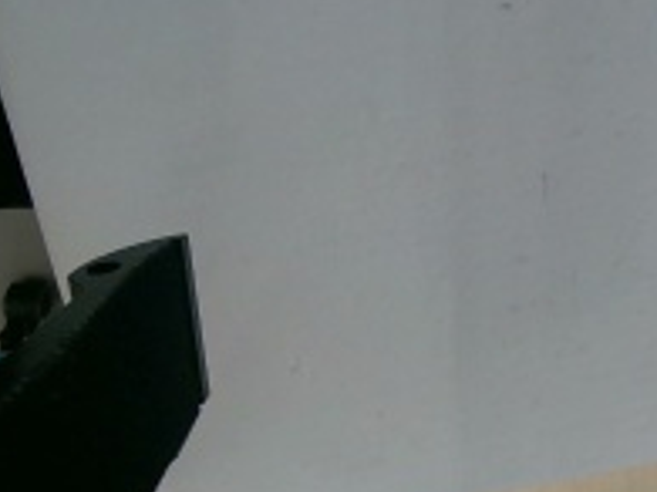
1. I need to know which of point (251, 58) and point (116, 446) is farther from the camera.
point (251, 58)
2. Can you see whether point (510, 416) or point (106, 456) is farther from the camera?
point (510, 416)
3. What's the distance from my viewpoint to point (288, 342), in centimeters?
37.3 cm
4. Any idea how far point (476, 25) is from point (510, 416), in centimeters?
20.7 cm
5. What is the depth value of point (234, 220), in centimeters?
35.1 cm
